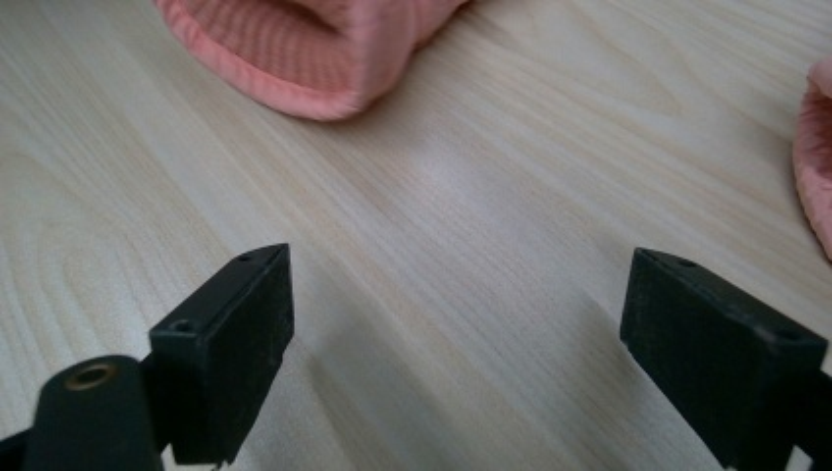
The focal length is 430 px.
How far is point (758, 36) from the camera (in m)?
0.15
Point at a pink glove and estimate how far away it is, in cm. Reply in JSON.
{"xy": [813, 142], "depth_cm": 11.8}
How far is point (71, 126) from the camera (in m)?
0.15
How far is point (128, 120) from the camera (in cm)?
14.8
